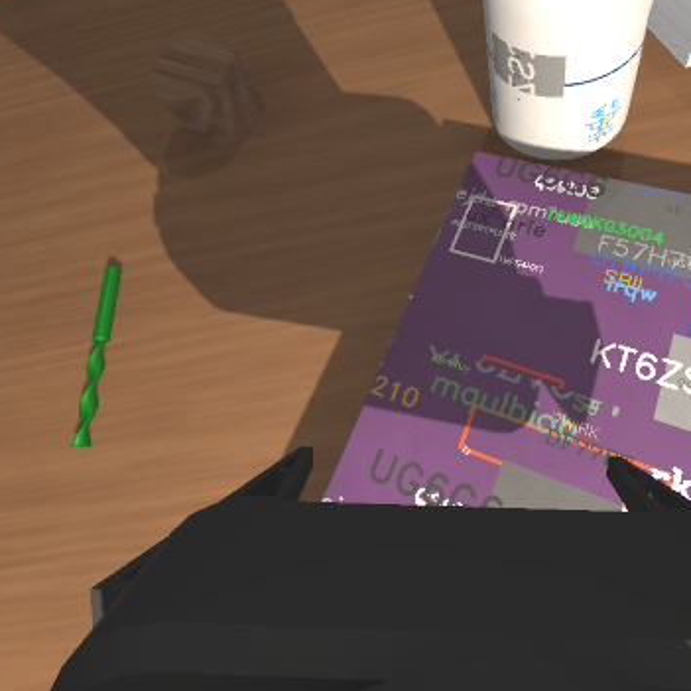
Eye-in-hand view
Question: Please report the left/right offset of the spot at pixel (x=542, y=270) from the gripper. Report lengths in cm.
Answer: right: 3.4

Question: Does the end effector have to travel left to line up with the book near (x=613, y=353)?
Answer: No

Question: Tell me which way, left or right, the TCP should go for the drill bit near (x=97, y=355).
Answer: left

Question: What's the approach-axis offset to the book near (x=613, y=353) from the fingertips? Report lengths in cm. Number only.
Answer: 3.3

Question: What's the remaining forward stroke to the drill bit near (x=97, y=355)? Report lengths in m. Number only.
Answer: 0.097

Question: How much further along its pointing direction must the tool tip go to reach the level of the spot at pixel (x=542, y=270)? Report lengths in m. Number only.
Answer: 0.055

